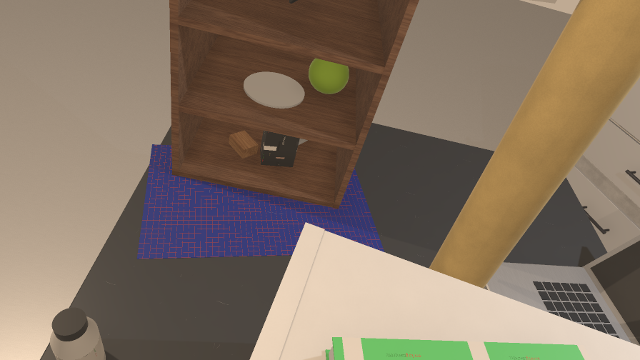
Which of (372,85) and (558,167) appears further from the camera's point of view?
(372,85)

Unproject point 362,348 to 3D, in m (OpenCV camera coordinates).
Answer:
(0.022, 0.088, 0.219)

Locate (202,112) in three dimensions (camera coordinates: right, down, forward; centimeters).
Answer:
(-17.8, -10.2, 63.2)

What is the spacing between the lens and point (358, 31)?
2.072 feet

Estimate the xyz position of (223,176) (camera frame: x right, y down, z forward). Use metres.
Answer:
(-0.170, -0.007, 0.735)

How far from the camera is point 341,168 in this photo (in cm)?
74.5

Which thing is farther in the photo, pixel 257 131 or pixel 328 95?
pixel 257 131

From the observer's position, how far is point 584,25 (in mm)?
254

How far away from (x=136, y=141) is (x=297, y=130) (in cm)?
132.8

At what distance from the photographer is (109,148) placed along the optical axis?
168.5 centimetres

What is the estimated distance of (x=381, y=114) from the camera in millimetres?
2340

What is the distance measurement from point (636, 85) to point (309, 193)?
1244 millimetres

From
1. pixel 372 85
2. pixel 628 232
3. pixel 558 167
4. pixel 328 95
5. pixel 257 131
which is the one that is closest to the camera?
pixel 558 167

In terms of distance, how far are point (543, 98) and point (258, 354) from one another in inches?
9.70

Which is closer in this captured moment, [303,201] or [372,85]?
[372,85]

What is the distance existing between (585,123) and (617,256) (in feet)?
1.975

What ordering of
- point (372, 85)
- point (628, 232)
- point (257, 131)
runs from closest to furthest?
point (372, 85) → point (257, 131) → point (628, 232)

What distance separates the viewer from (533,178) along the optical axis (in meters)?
0.311

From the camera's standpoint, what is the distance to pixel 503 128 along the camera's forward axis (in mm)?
2545

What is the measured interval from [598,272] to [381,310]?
0.685 metres

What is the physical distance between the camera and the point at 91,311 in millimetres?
529

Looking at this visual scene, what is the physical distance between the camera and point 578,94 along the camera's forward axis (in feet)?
0.880

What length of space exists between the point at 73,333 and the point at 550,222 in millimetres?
859
